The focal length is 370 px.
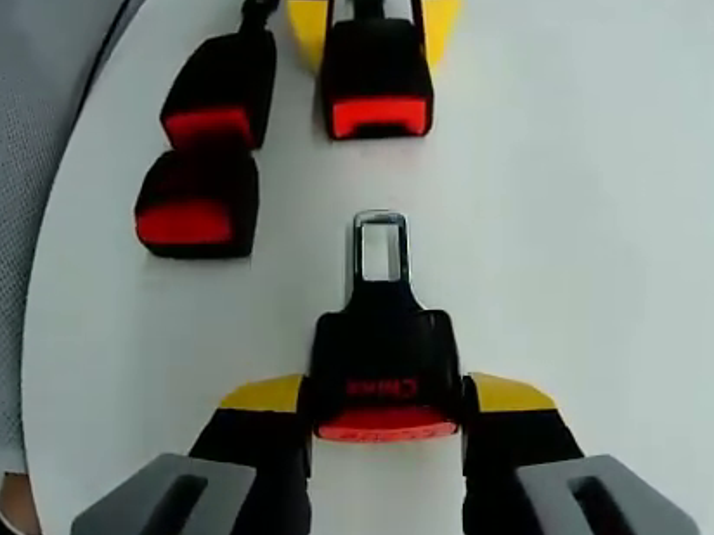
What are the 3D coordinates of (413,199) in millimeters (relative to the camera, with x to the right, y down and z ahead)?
(25, -30, 162)

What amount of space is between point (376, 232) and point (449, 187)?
45 millimetres

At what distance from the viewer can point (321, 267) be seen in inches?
6.06

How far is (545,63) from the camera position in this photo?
0.623ft

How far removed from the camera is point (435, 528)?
0.118 metres

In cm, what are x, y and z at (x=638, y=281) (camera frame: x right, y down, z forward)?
(14.0, 1.2, 14.5)

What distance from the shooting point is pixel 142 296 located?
15.1cm

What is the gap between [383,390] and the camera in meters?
0.112

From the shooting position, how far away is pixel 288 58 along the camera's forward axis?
0.194 metres

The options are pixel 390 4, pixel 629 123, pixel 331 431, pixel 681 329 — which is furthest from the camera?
pixel 390 4

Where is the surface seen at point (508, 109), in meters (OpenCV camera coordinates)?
(0.084, -0.086, 0.177)

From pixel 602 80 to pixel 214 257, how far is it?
262mm

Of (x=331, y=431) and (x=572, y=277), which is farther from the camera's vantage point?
(x=572, y=277)

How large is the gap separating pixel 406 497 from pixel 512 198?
140 millimetres

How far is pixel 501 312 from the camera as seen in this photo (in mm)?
145

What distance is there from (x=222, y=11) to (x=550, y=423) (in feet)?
1.032

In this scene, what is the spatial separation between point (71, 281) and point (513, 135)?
0.823 ft

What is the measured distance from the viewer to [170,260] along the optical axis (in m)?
0.157

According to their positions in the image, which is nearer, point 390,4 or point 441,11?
point 441,11

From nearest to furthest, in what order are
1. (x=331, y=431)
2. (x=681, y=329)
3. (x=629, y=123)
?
(x=331, y=431) → (x=681, y=329) → (x=629, y=123)

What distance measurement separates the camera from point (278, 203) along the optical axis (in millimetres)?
164

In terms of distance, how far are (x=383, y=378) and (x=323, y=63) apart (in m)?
0.144

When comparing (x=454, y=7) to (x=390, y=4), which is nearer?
(x=454, y=7)
